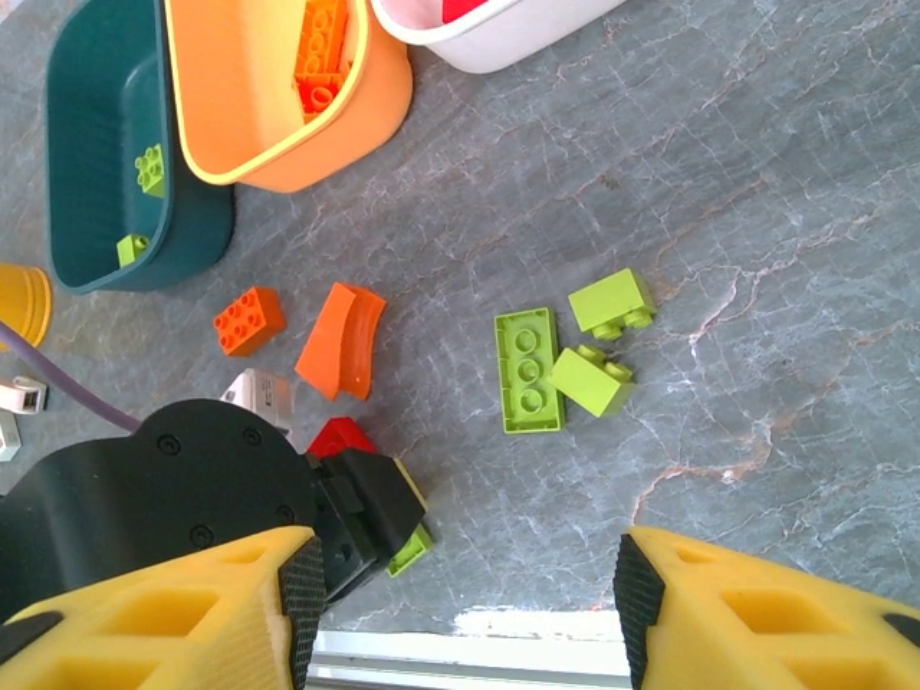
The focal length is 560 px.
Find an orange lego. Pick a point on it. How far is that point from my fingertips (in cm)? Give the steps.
Where the fingertips would meet: at (468, 551), depth ≈ 9.3 cm
Orange lego: at (250, 322), depth ≈ 39.4 cm
Ahead = object depth - fingertip depth = 39.4 - 9.3 = 30.1 cm
Right of the fingertips ≈ -15.2 cm
Down from the fingertips ≈ -4.8 cm
Straight-line distance = sqrt(ahead^2 + right^2 + down^2) = sqrt(30.1^2 + (-15.2)^2 + (-4.8)^2) = 34.1 cm
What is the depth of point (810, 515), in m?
0.241
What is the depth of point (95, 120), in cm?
50.2
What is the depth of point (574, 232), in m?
0.303
